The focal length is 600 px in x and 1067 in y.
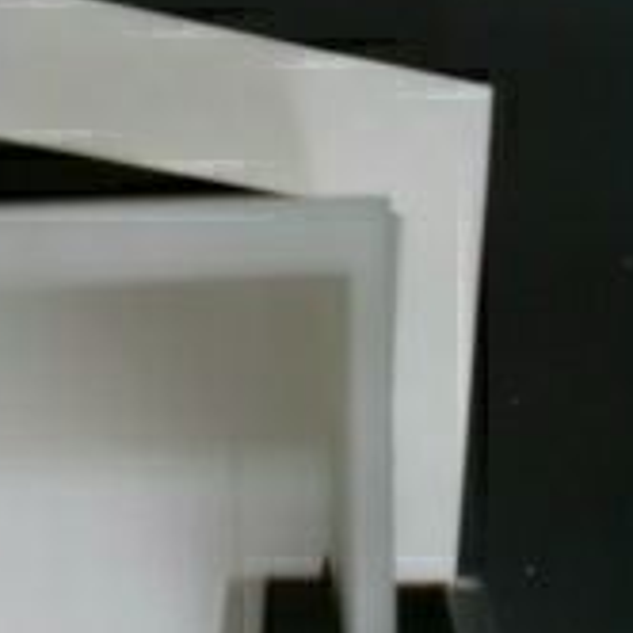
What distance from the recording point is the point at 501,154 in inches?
7.05

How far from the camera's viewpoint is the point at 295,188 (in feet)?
0.492

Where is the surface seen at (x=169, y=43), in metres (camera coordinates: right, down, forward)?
(-0.035, -0.037, 0.144)

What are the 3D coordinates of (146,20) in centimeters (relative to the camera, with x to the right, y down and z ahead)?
(-4.0, -4.0, 14.3)

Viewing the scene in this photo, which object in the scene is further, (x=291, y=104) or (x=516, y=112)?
(x=516, y=112)

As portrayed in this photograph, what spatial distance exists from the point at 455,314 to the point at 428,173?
0.070ft

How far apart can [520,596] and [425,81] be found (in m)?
0.097

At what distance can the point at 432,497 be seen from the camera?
0.157 meters

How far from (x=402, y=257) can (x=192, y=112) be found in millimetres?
56

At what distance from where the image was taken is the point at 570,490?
0.611 feet

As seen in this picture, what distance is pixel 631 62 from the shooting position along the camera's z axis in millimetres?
180

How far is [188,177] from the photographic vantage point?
0.148 m

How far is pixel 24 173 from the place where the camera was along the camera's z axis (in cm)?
16.8

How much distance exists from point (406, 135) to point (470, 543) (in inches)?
3.04

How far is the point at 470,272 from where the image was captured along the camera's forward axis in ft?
0.501

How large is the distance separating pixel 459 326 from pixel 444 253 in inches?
0.44

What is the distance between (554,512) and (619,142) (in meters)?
0.066

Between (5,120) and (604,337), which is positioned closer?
(5,120)

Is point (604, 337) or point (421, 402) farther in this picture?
point (604, 337)

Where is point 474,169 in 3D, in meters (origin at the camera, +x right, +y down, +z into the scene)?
(0.040, -0.021, 0.151)

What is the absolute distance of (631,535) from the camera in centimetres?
18.9
